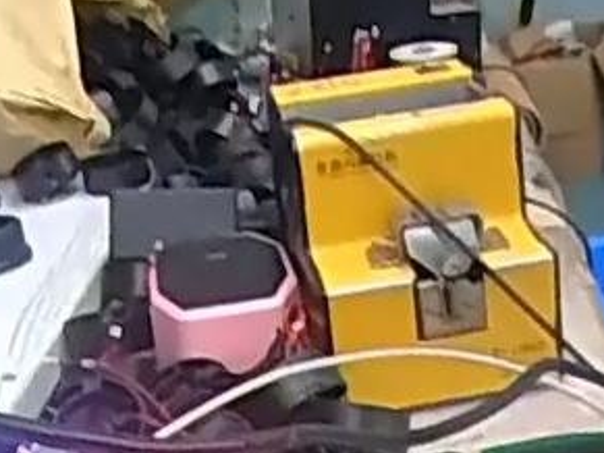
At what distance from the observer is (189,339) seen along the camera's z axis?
701 millimetres

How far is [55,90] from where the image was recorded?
102.7cm

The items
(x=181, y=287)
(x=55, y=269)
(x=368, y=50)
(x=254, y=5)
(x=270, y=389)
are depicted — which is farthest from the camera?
(x=254, y=5)

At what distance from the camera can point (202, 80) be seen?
3.917ft

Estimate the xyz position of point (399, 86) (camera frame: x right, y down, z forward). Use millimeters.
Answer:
(59, -85, 779)

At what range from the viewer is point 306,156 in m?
0.70

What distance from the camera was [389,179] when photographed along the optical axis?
693mm

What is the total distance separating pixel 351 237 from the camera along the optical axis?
0.70 metres

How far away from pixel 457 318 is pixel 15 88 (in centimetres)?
48.4

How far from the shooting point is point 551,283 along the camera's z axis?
0.67 metres

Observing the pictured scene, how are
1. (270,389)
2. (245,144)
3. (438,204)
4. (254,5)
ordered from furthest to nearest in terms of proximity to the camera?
(254,5), (245,144), (438,204), (270,389)

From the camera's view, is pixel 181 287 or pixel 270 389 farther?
pixel 181 287

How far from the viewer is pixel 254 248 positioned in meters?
0.82

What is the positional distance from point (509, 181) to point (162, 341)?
212 millimetres

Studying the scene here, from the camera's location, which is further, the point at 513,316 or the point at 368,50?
the point at 368,50

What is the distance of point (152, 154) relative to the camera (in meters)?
1.05

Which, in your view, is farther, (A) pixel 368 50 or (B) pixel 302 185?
(A) pixel 368 50

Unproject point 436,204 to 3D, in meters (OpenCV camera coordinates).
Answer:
(0.074, -0.012, 0.707)

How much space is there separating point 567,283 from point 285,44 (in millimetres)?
569

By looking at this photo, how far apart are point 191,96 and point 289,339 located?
494mm

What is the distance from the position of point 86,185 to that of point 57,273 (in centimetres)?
15.2

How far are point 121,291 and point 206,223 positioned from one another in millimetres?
73

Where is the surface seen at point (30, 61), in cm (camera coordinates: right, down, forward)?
(-22.1, -13.4, 103.7)
